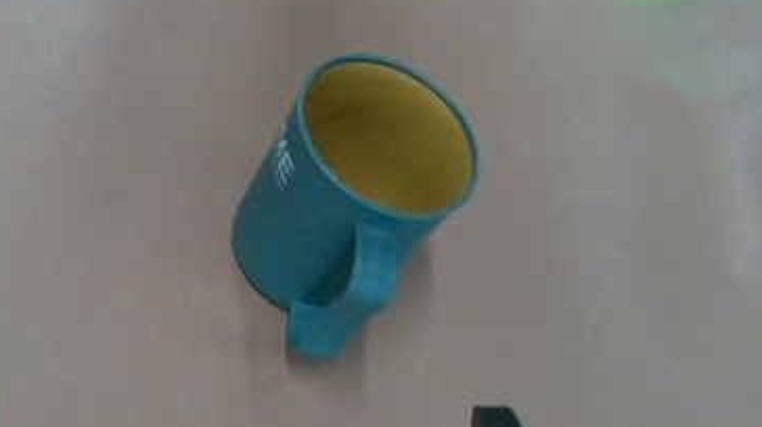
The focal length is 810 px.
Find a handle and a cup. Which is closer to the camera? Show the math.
Handle: at (317, 327), depth ≈ 33.0 cm
Cup: at (373, 158), depth ≈ 36.9 cm
Depths: 33.0 < 36.9
Closer: handle
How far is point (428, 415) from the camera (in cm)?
36.2
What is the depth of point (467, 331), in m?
0.398
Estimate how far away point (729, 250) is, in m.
0.507
